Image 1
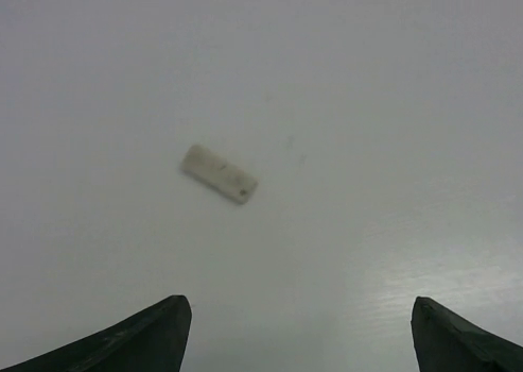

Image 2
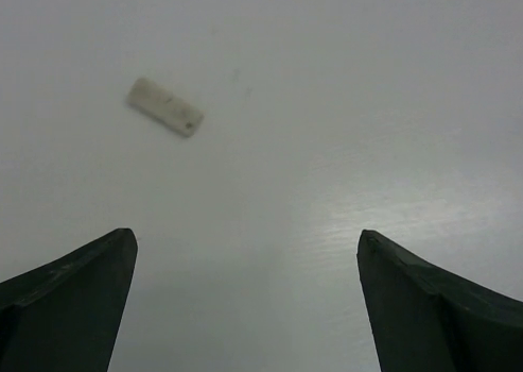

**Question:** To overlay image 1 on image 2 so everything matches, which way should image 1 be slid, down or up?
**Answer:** up

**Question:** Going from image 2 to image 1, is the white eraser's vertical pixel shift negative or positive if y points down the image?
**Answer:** positive

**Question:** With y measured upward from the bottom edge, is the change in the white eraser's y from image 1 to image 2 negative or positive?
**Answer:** positive

